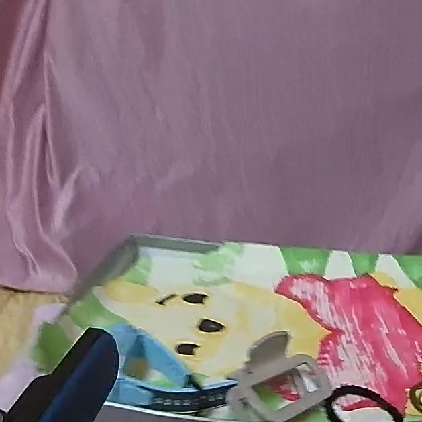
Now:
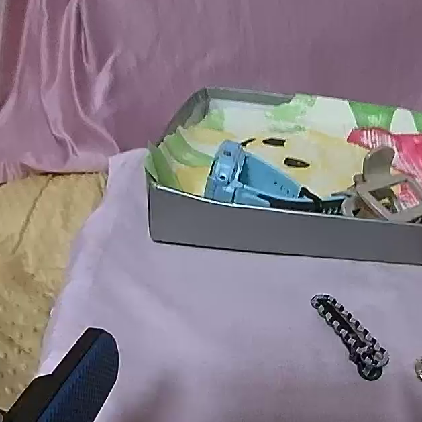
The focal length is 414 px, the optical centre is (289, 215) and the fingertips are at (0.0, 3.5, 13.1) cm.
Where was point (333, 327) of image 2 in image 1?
out of view
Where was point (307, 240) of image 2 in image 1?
out of view
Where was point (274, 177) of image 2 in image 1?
[167, 358]
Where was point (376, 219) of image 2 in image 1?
[252, 420]
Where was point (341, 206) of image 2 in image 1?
[228, 394]
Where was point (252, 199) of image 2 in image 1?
[133, 392]
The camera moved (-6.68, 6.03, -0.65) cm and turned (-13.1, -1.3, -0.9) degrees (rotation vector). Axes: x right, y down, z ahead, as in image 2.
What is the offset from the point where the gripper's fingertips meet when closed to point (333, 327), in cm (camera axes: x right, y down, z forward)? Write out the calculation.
In image 1: out of view, so can't triangulate
Depth by eye: about 20.0 cm
Right of the camera: about 2.2 cm
Down from the camera: about 5.6 cm
From the fingertips = (right, down, depth) - fingertips = (2.2, 5.6, 20.0) - (0.0, 3.5, 13.1) = (2.2, 2.1, 6.9) cm
Between the fingers? no
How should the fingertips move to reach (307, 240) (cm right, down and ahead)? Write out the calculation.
In image 1: out of view, so can't triangulate
Depth by eye: about 23.8 cm
Right of the camera = (x - centre x) * depth / focal length = (307 - 289) * 23.8 / 414 = 1.0 cm
Down from the camera = (y - centre y) * depth / focal length = (240 - 215) * 23.8 / 414 = 1.4 cm
From the fingertips = (right, down, depth) - fingertips = (1.0, 1.4, 23.8) - (0.0, 3.5, 13.1) = (1.0, -2.1, 10.7) cm
Between the fingers? no
